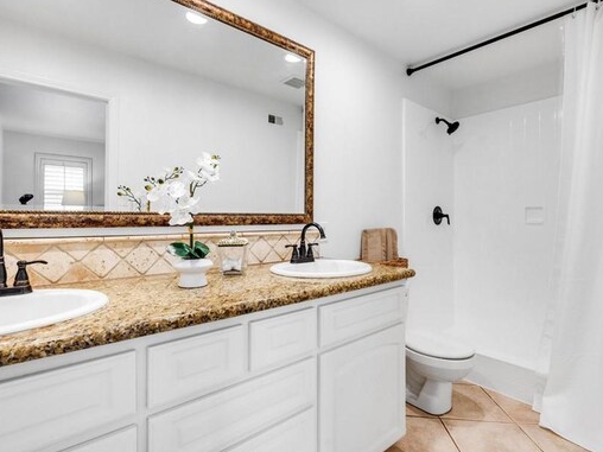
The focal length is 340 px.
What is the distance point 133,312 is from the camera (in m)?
0.81

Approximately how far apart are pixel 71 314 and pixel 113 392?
20 cm

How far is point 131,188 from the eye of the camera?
51.0 inches

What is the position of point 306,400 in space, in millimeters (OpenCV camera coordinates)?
(16, 584, 1145)

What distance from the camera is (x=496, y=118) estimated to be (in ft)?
9.22

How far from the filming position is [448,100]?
302 cm

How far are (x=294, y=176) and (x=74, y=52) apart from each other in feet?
3.54

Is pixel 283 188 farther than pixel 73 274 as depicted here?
Yes

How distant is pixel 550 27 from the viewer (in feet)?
6.79

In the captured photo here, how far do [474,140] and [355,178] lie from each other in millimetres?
1425

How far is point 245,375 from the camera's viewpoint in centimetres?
96

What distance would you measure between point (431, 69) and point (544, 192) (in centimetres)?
126

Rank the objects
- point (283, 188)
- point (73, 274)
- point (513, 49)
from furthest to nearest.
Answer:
point (513, 49)
point (283, 188)
point (73, 274)

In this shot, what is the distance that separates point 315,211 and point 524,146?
189 centimetres

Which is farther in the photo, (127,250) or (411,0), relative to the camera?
(411,0)

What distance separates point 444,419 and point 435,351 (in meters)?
0.42

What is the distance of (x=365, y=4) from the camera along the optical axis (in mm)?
1881

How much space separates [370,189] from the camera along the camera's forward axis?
7.48ft

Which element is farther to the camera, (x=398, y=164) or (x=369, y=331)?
(x=398, y=164)

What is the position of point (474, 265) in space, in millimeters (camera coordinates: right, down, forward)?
(1460, 329, 2940)

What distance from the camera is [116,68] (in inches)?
49.9

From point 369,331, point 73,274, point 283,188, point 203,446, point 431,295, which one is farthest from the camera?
point 431,295

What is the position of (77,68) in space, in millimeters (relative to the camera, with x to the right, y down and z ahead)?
(-813, -574, 1179)
